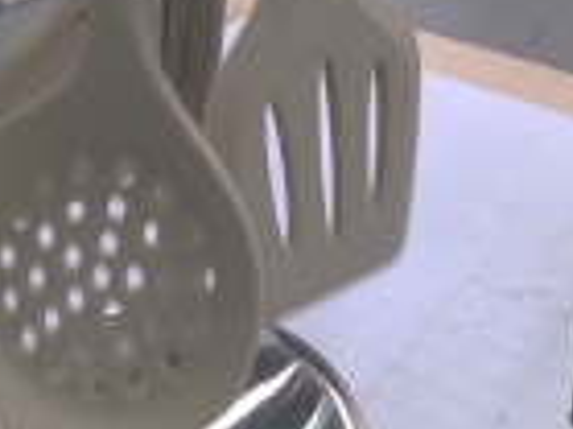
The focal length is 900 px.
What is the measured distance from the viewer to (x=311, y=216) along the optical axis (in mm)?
242

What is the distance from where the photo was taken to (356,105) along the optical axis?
23.4 cm

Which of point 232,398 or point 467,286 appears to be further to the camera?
point 467,286

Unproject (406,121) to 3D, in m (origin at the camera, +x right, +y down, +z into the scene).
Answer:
(0.030, -0.024, 0.242)

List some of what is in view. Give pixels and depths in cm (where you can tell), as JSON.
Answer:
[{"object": "slotted turner", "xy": [331, 146]}, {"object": "slotted spoon", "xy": [96, 286], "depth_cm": 22.3}]

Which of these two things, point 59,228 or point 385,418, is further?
point 385,418

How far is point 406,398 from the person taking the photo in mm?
379

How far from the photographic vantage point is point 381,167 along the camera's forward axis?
0.25 meters

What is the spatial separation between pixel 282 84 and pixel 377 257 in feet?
0.21

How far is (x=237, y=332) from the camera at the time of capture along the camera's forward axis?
225 millimetres

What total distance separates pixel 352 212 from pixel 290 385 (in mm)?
140

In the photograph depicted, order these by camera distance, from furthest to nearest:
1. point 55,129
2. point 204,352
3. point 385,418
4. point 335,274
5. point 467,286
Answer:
point 467,286
point 385,418
point 335,274
point 204,352
point 55,129

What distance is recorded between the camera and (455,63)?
0.68 metres

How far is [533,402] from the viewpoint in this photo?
38.6cm

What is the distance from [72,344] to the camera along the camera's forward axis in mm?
227

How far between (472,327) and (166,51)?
22.7 cm

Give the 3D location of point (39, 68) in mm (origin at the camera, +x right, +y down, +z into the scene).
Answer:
(-72, -42, 253)

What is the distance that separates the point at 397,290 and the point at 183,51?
0.22 m
